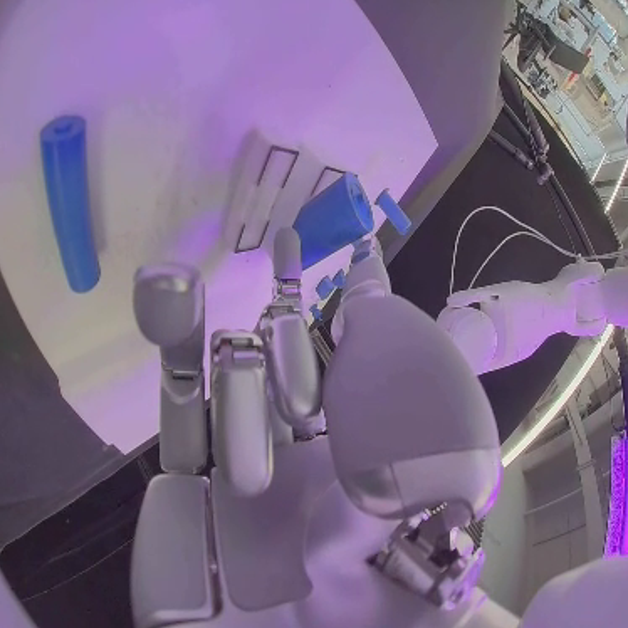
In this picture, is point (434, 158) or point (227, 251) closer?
point (227, 251)

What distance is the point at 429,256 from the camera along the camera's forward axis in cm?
69.5

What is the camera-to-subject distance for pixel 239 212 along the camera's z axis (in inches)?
4.47

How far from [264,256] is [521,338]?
1.314 feet

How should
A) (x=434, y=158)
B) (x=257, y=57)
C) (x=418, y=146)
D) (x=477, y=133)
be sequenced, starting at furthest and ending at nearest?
1. (x=477, y=133)
2. (x=434, y=158)
3. (x=418, y=146)
4. (x=257, y=57)

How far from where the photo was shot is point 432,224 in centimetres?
66.4

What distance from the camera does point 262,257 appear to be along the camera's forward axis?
6.78 inches

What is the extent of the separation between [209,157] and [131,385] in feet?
0.543

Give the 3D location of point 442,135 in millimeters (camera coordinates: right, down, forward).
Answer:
(176, -199, 243)

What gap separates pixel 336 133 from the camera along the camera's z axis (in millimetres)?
125

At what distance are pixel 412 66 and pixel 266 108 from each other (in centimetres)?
12.3

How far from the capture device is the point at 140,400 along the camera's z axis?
181 mm

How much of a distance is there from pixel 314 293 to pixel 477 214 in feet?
2.004

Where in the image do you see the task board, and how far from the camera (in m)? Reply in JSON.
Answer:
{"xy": [187, 104], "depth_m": 0.061}

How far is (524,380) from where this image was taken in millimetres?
756

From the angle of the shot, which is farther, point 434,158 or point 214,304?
point 434,158

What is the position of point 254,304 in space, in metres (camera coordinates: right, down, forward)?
(-0.058, -0.007, 0.217)

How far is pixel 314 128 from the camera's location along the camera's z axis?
4.37 inches
